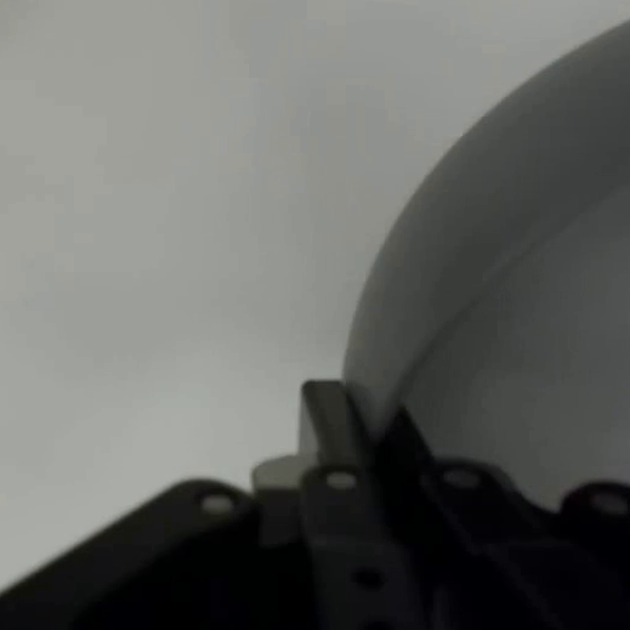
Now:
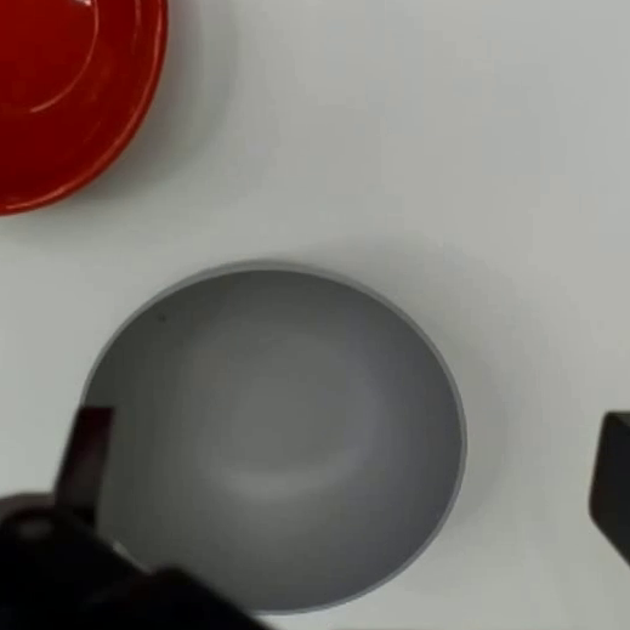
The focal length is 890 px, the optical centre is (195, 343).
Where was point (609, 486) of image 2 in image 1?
on the gripper
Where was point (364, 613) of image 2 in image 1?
hidden
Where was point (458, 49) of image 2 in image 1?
out of view
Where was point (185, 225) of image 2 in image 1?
out of view
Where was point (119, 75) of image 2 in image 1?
out of view
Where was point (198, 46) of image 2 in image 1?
out of view
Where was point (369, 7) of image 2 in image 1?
out of view
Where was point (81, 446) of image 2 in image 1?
on the gripper
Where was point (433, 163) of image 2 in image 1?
out of view
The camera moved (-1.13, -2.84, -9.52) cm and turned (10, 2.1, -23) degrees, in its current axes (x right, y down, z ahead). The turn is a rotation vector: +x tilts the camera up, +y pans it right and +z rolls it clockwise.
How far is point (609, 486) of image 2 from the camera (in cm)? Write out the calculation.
Same point in image 1: it moves with the camera, so can't triangulate
Depth ≈ 15.7 cm
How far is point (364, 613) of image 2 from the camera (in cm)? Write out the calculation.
Same point in image 1: hidden, so can't triangulate
Depth ≈ 49.8 cm
